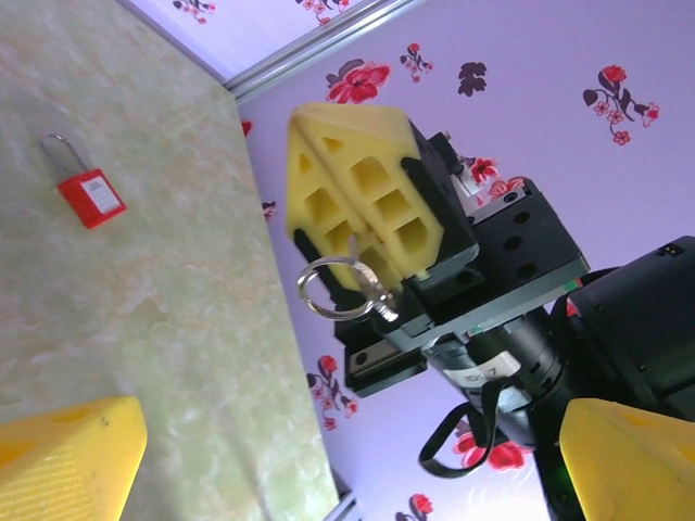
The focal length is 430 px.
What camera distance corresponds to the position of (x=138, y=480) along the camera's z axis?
0.344 m

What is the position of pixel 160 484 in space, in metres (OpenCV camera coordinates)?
(-0.159, 0.191, 0.360)

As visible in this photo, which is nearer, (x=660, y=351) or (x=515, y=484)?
(x=660, y=351)

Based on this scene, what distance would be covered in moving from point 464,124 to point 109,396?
594 mm

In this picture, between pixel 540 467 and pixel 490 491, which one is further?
pixel 490 491

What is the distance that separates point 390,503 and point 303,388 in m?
0.218

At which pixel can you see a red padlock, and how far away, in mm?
(90, 195), 376 mm

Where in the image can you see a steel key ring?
(303, 291)

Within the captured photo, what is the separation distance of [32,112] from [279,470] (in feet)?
1.497

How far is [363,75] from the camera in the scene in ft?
2.426

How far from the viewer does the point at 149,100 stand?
53.9cm

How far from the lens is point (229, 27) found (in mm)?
687

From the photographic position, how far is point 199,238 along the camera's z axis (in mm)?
534

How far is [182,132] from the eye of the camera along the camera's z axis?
1.912 ft

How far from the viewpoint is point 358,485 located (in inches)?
25.86

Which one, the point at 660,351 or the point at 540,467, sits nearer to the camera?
the point at 660,351

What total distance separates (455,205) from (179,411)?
1.225 feet

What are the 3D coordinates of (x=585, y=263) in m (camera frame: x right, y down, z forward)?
(0.073, 0.001, 0.130)

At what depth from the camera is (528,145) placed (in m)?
0.632
